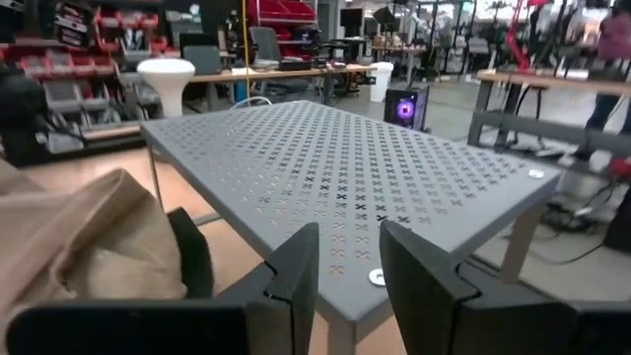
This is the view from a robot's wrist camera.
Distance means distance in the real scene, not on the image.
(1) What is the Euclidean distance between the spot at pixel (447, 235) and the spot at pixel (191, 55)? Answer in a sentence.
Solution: Measured point to point, the spot at pixel (447, 235) and the spot at pixel (191, 55) are 2.44 m apart.
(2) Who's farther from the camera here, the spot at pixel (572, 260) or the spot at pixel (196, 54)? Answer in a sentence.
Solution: When the spot at pixel (572, 260) and the spot at pixel (196, 54) are compared by camera distance, the farther is the spot at pixel (196, 54).
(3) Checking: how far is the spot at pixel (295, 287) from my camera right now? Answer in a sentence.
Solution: Relative to the camera, the spot at pixel (295, 287) sits at a depth of 0.06 m.
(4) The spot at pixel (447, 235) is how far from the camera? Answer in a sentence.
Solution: In this image, the depth of the spot at pixel (447, 235) is roughly 0.16 m.
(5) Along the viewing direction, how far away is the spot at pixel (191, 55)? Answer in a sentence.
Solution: The spot at pixel (191, 55) has a depth from the camera of 2.22 m.
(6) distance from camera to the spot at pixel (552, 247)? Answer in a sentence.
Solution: The distance from the camera to the spot at pixel (552, 247) is 1.72 m.
